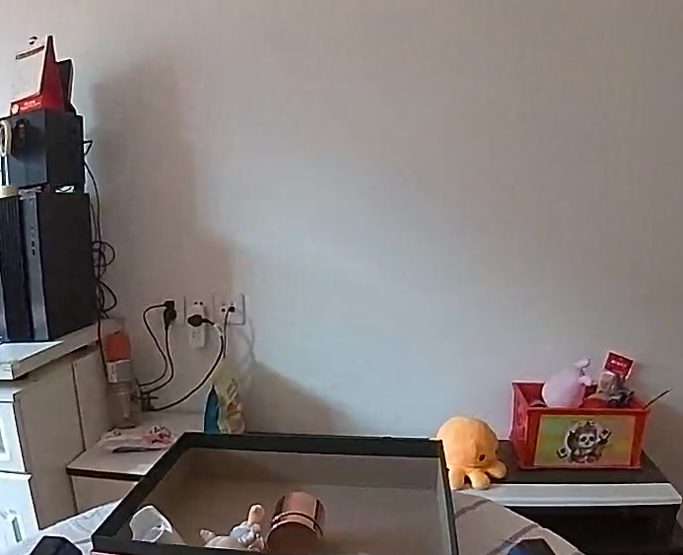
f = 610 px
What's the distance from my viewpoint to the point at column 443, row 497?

0.523 metres

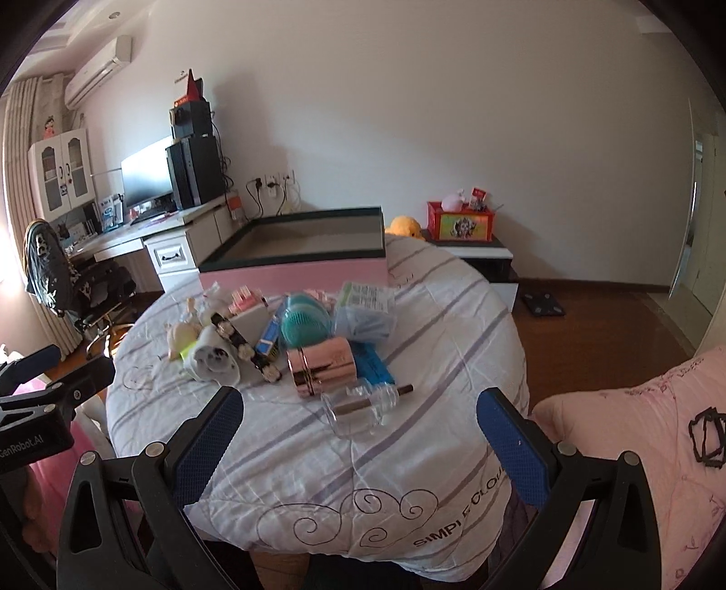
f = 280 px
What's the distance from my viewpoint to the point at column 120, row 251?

1.086 metres

